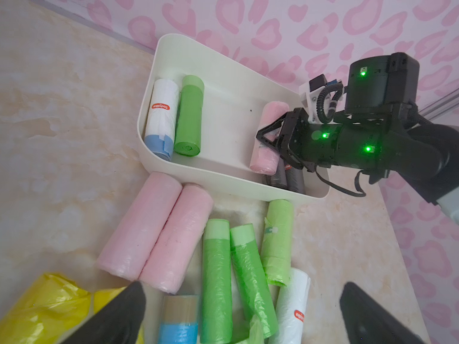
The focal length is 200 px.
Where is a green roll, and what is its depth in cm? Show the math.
Position in the image: (189, 114)
Edge pixels: (186, 156), (192, 75)
Size in the image = √((192 - 186)² + (156 - 75)²) = 81 px
True size ≈ 14.9 cm
Depth = focal length × true size / size in the image = 200 × 14.9 / 81 = 36.8 cm
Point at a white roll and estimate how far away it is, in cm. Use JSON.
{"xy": [162, 114], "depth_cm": 31.5}
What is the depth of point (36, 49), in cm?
30.8
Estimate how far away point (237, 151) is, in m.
0.42
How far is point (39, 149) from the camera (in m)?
0.26
